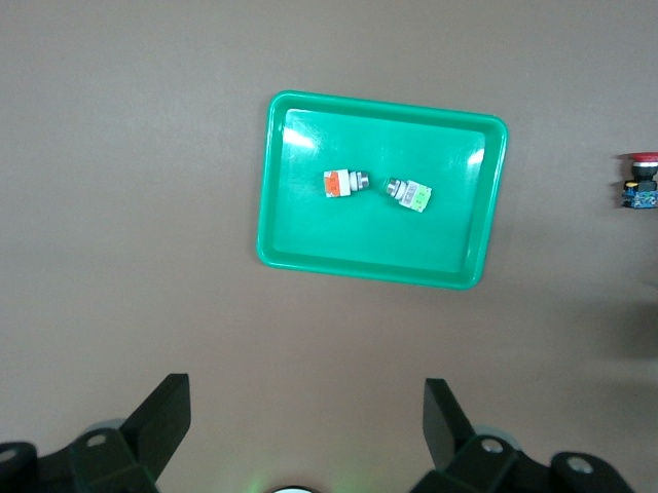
| the green tray at pixel (360, 235) real width | 336 mm |
